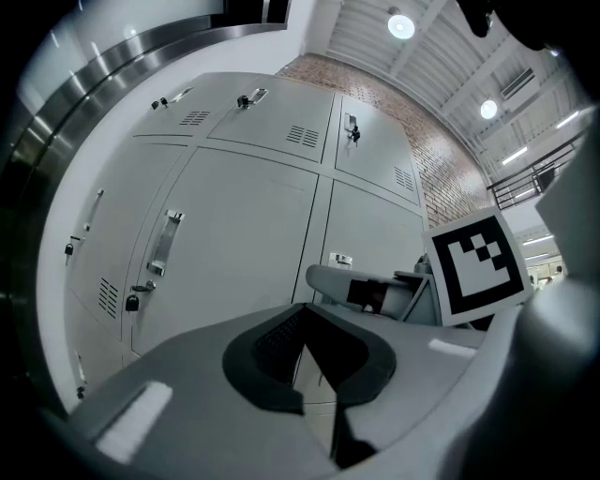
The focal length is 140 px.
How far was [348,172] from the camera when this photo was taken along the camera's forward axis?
0.913 ft

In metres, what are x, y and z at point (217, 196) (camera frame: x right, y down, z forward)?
(-0.139, -0.070, 0.210)

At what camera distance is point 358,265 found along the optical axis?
23.1 centimetres

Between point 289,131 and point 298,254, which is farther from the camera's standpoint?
point 289,131

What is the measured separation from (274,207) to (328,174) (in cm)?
13.2

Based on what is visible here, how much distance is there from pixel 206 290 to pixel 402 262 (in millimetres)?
354

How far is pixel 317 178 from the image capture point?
258 mm

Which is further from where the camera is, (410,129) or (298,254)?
(410,129)

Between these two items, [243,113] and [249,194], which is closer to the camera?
[249,194]

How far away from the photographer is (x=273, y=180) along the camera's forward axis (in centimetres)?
23.8

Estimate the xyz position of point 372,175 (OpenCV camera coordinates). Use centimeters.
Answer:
(16.8, -14.6, 29.3)

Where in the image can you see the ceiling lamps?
[400, 24]

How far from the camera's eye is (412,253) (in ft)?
0.865

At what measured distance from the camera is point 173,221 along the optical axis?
0.606 ft

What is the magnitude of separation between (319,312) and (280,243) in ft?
0.454

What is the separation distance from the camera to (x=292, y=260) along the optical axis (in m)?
0.211

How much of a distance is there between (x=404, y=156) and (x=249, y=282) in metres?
0.545

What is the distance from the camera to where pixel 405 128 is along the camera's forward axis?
0.431 meters
